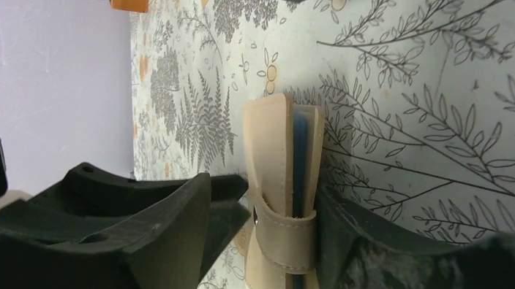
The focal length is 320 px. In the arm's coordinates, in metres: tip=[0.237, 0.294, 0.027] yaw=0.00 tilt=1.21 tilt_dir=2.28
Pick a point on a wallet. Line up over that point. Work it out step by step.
Wallet: pixel (283, 125)
Going straight down, the gripper lands at: (300, 176)
Error right in the picture ~ 0.024 m (as if seen from straight overhead; perspective puts the point's pixel left of the landing spot)
Error up in the picture ~ 0.027 m
Picture right, in the arm's axes = (cos(yaw), sin(yaw)) = (cos(0.00), sin(0.00)) = (1.000, 0.000)
Picture up, in the arm's axes = (-sin(yaw), cos(yaw)) = (0.000, 1.000)
Move = error right * picture right + error up * picture up = 0.024 * (1.000, 0.000) + 0.027 * (0.000, 1.000) = (0.024, 0.027) m
New position = tip + move = (0.237, 0.294) + (0.024, 0.027) = (0.261, 0.321) m
Distance to move = sqrt(0.024**2 + 0.027**2) = 0.036 m
Lined up before the move (within 0.02 m)? 0.036 >= 0.02, so no
